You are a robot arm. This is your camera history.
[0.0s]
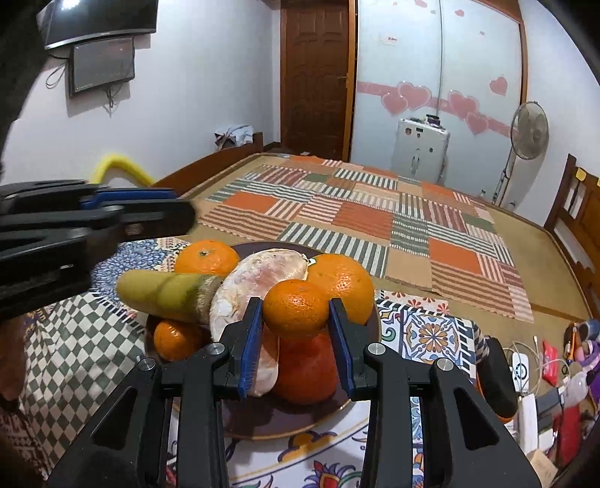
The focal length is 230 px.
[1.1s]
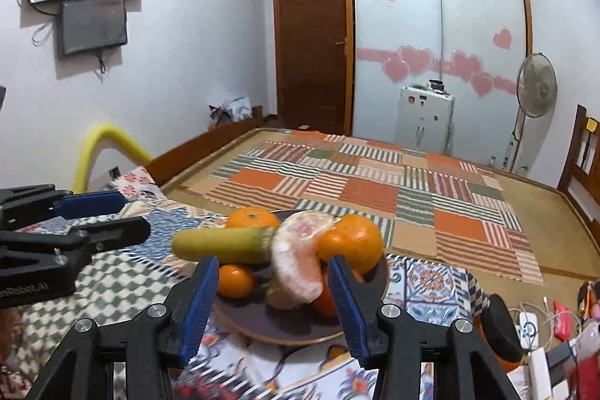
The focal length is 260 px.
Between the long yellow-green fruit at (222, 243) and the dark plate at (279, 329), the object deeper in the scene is the long yellow-green fruit.
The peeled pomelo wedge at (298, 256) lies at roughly 8.3in from the camera.
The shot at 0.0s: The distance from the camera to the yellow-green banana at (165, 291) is 5.4in.
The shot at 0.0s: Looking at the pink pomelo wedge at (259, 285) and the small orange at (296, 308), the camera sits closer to the small orange.
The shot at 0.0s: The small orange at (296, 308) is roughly 1.3in across.
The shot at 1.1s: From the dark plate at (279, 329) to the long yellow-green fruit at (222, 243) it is 3.7in.
